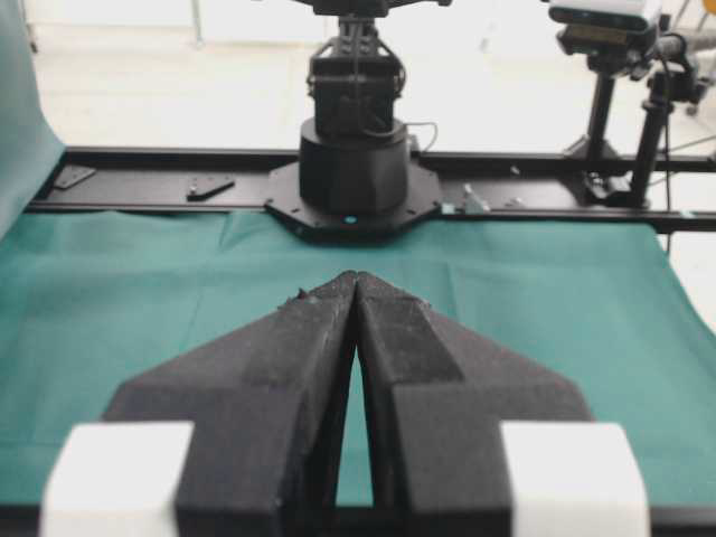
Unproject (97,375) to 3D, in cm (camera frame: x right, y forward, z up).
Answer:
(-17.1, 49.2, -7.7)

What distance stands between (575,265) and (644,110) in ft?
0.777

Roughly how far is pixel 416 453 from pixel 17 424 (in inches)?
17.91

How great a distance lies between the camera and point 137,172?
76.7cm

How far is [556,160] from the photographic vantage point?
826 millimetres

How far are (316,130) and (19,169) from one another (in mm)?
281

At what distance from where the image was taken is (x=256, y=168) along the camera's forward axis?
779mm

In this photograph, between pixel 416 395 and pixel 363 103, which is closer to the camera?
pixel 416 395

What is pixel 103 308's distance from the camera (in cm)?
55.7

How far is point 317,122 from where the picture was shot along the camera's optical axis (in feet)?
2.135

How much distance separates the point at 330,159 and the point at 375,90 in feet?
0.241

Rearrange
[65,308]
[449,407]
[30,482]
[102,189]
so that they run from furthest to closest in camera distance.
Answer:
1. [102,189]
2. [65,308]
3. [30,482]
4. [449,407]

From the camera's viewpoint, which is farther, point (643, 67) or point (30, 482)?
point (643, 67)

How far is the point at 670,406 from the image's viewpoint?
506 millimetres

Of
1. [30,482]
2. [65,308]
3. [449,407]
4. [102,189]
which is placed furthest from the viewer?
[102,189]

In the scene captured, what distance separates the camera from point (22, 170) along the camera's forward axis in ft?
2.195

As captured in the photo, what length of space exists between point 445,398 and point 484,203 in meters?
0.693

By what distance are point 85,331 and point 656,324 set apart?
45.0cm

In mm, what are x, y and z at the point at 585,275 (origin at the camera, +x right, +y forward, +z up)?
(214, 633, -11)

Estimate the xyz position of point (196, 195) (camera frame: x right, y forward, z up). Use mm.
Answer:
(-149, 714, 69)

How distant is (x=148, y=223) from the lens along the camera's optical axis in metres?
0.670

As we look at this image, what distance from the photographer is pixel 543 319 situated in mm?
577

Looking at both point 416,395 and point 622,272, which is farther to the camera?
point 622,272
